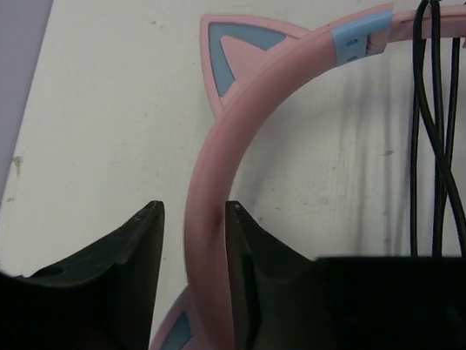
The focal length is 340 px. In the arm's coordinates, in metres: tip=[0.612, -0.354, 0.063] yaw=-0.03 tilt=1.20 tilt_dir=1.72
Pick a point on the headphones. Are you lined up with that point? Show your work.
Headphones: at (257, 60)
Where the gripper would land if it went straight down: (193, 209)
Offset right in the picture: about 0.036 m
Offset up in the picture: about 0.057 m
Picture right, in the arm's axes = (cos(yaw), sin(yaw)) = (cos(-0.03), sin(-0.03)) = (1.000, -0.030)
Picture up, in the arm's axes = (-sin(yaw), cos(yaw)) = (0.030, 1.000)
Move = offset right * picture right + offset up * picture up = 0.036 * (1.000, -0.030) + 0.057 * (0.030, 1.000) = (0.038, 0.056) m
Target = tip + move = (0.612, -0.354) + (0.038, 0.056) = (0.650, -0.298) m
Length of the move = sqrt(0.038^2 + 0.056^2) = 0.068 m
Lined up (within 0.02 m)? 0.068 >= 0.02, so no
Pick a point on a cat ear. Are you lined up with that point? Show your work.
Cat ear: at (236, 41)
Where the gripper would land if it went straight down: (193, 209)
Offset right in the picture: about 0.027 m
Offset up in the picture: about 0.069 m
Picture right, in the arm's axes = (cos(yaw), sin(yaw)) = (cos(-0.03), sin(-0.03)) = (1.000, -0.030)
Picture up, in the arm's axes = (-sin(yaw), cos(yaw)) = (0.030, 1.000)
Move = offset right * picture right + offset up * picture up = 0.027 * (1.000, -0.030) + 0.069 * (0.030, 1.000) = (0.029, 0.068) m
Target = tip + move = (0.612, -0.354) + (0.029, 0.068) = (0.641, -0.286) m
Length of the move = sqrt(0.029^2 + 0.068^2) = 0.074 m
Lined up (within 0.02 m)? 0.074 >= 0.02, so no
